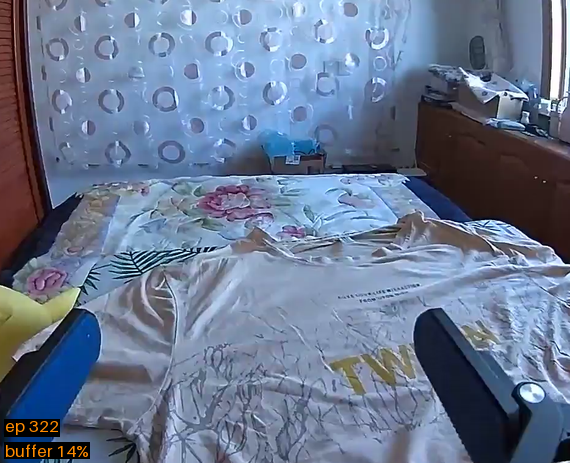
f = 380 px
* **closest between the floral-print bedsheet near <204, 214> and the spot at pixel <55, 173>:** The floral-print bedsheet near <204, 214>.
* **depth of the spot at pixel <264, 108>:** 204 cm.
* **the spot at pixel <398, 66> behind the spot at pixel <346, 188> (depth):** 59 cm.
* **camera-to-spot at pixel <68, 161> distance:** 193 cm.
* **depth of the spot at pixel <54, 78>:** 171 cm.
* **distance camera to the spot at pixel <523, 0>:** 149 cm.
